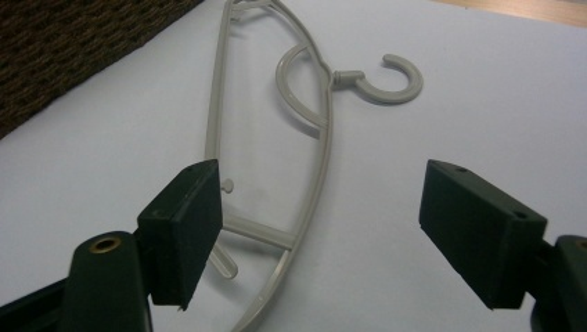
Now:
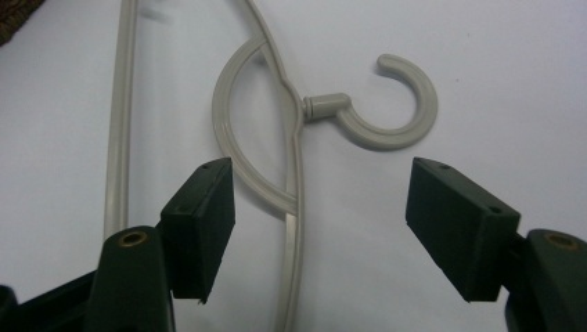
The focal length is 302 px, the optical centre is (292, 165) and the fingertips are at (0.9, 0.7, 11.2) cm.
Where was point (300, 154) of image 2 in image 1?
[331, 101]
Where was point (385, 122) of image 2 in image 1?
[387, 87]
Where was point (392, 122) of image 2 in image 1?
[392, 87]
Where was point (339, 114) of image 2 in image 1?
[357, 81]
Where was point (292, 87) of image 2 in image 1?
[327, 66]
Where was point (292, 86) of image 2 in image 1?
[327, 65]
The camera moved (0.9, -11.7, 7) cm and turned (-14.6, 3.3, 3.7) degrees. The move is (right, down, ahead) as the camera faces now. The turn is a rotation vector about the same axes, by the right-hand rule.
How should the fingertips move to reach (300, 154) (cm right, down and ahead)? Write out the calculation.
In image 1: (331, 101)
Lens distortion: small
Corrected for the turn = (331, 101) rotated by (14.6, -3.3, -3.7) degrees = (309, 13)
Disparity in y = 13 − 154 = -141 px
Pixels from centre = 13 − 165 = -152 px
Depth = (focal length × move down − pixels from centre × move ahead) ÷ disparity = (302 × (-11.7) − (-152) × 7) ÷ (-141) = (-3533.4 − (-1064)) ÷ (-141) = -2469.4 ÷ (-141) = 17.5 cm
Right of the camera = (x − centre x) × depth ÷ focal length = (300 − 292) × 17.5 ÷ 302 = 0.5 cm
Down from the camera = (y − centre y) × depth ÷ focal length = (154 − 165) × 17.5 ÷ 302 = -0.6 cm
Offset = (right, down, depth) − fingertips = (0.5, -0.6, 17.5) − (0.9, 0.7, 11.2) = (-0.4, -1.3, 6.3) cm
Would closing now pinch that exact spot? no
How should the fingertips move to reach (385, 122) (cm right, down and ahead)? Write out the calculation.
In image 1: (387, 87)
Lens distortion: small
Corrected for the turn = (387, 87) rotated by (14.6, -3.3, -3.7) degrees = (369, -7)
Disparity in y = -7 − 122 = -129 px
Pixels from centre = -7 − 165 = -172 px
Depth = (focal length × move down − pixels from centre × move ahead) ÷ disparity = (302 × (-11.7) − (-172) × 7) ÷ (-129) = (-3533.4 − (-1204)) ÷ (-129) = -2329.4 ÷ (-129) = 18.1 cm
Right of the camera = (x − centre x) × depth ÷ focal length = (385 − 292) × 18.1 ÷ 302 = 5.6 cm
Down from the camera = (y − centre y) × depth ÷ focal length = (122 − 165) × 18.1 ÷ 302 = -2.6 cm
Offset = (right, down, depth) − fingertips = (5.6, -2.6, 18.1) − (0.9, 0.7, 11.2) = (4.7, -3.3, 6.9) cm
Would closing now pinch that exact spot? no
